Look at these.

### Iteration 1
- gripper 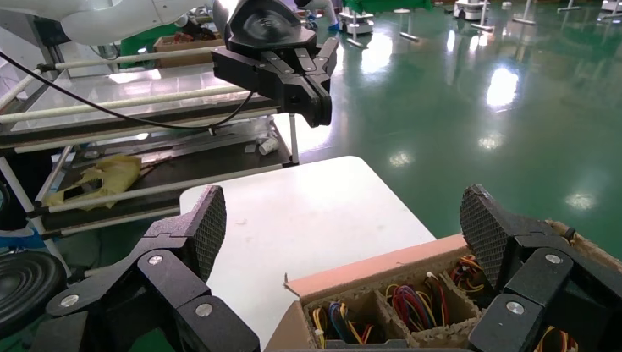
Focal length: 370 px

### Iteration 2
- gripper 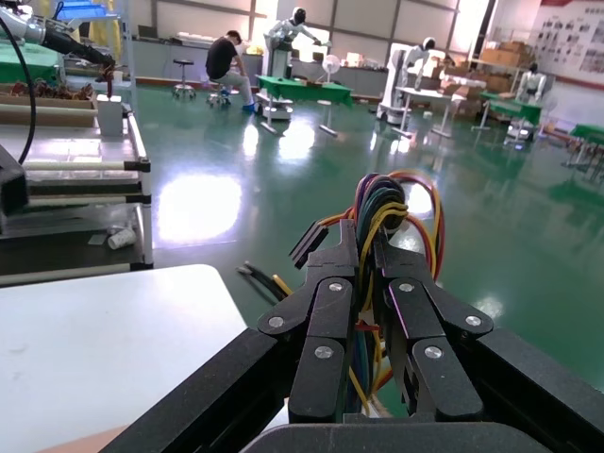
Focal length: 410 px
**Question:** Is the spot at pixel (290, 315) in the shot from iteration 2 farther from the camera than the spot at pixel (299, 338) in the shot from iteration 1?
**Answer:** no

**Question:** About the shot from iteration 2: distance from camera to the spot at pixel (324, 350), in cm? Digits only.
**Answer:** 9.2

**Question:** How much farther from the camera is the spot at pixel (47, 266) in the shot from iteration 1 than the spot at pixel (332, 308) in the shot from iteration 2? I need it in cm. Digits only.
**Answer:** 111.3

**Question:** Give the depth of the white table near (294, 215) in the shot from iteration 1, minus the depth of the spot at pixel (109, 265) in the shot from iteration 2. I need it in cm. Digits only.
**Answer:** -59.3

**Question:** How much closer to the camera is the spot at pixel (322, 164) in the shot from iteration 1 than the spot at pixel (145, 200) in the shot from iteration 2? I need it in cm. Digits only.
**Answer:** 22.9

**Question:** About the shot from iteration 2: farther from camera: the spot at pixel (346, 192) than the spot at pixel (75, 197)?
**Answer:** yes

